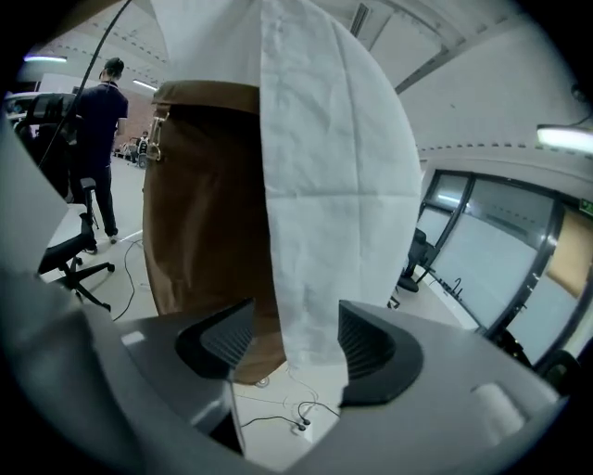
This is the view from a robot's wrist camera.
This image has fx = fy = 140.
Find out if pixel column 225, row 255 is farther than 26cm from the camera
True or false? False
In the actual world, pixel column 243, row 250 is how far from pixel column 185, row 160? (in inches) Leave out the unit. 5.0
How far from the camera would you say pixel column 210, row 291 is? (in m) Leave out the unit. 0.188
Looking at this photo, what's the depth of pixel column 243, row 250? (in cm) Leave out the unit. 17.1
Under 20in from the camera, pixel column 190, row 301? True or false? True
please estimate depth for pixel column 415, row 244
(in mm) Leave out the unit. 1637
